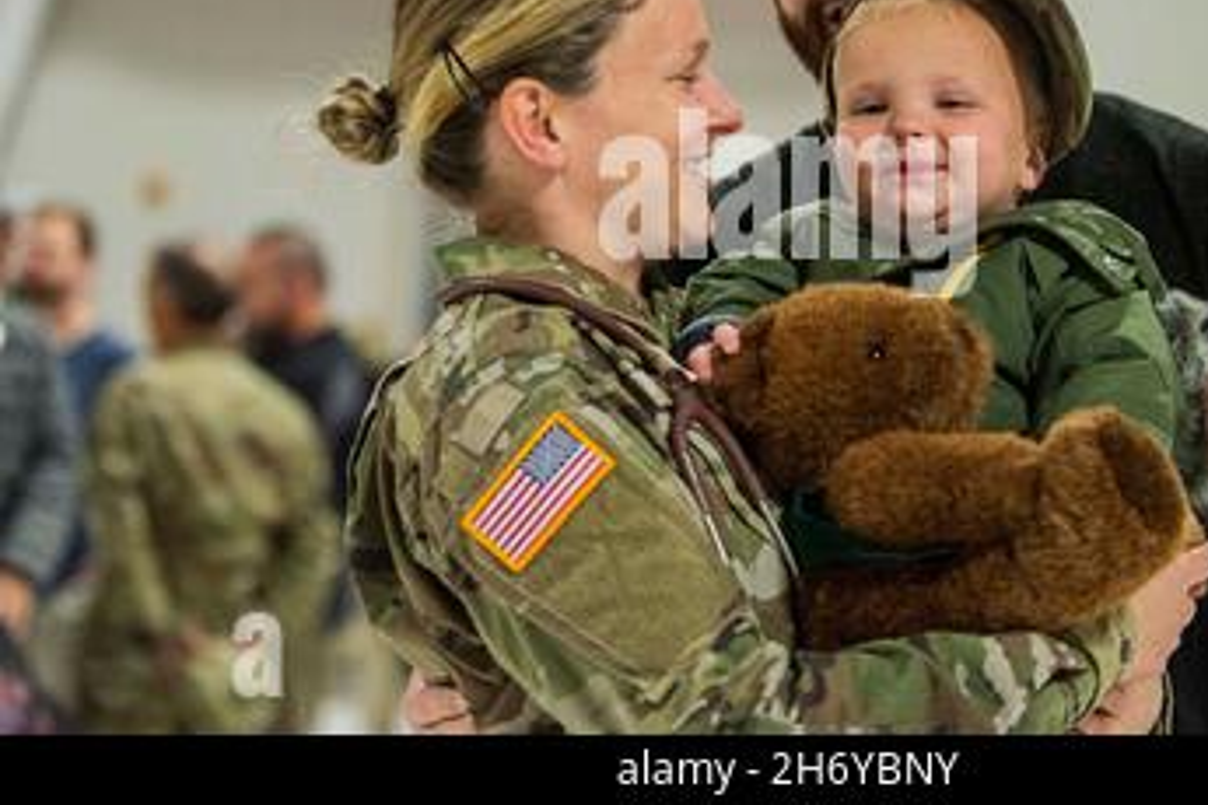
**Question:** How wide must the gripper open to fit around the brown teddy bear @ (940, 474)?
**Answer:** 0.19 m

